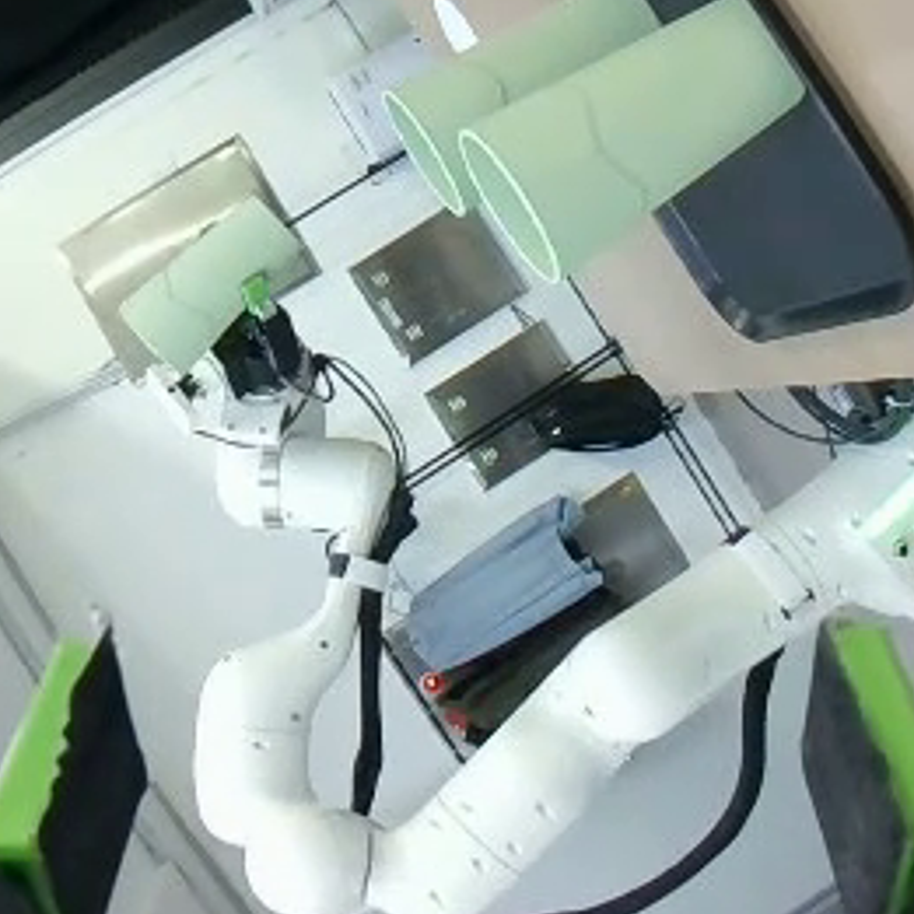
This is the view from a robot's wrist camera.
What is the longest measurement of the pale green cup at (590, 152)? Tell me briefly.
End to end, the pale green cup at (590, 152) spans about 17 cm.
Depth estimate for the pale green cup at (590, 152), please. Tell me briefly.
The camera sees the pale green cup at (590, 152) at a depth of 57 cm.
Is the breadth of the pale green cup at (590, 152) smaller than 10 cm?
yes
